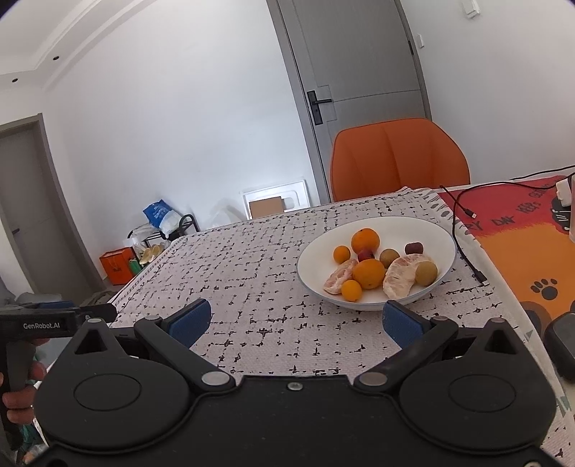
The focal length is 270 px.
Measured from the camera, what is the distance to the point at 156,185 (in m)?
1.982

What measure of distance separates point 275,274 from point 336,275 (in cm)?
11.9

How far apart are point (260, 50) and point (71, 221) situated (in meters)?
2.348

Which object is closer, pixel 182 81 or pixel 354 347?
pixel 354 347

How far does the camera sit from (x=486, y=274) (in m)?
0.266

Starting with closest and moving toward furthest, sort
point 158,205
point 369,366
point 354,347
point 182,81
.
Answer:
1. point 369,366
2. point 354,347
3. point 182,81
4. point 158,205

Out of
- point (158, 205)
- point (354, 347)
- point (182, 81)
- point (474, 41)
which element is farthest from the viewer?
point (158, 205)

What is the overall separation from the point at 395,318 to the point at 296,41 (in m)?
1.858

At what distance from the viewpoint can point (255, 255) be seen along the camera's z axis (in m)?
0.475

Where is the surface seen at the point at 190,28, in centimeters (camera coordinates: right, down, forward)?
(-76.8, -152.9, 140.8)

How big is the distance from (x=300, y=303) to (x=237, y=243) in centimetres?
27.3

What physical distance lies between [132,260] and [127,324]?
2103 mm

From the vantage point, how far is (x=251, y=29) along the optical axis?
4.604 feet

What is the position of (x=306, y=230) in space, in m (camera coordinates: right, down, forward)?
(0.022, -0.013, 0.526)

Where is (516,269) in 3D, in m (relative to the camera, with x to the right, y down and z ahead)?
(0.291, 0.043, 0.262)

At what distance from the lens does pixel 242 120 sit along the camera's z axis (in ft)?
5.600

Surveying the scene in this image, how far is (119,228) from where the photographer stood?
219.4cm

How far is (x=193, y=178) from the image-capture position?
1.925 m

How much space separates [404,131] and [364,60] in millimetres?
998

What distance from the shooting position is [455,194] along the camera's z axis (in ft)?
1.697

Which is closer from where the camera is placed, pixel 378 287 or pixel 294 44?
pixel 378 287

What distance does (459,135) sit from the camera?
1207mm

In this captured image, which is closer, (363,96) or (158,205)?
(363,96)
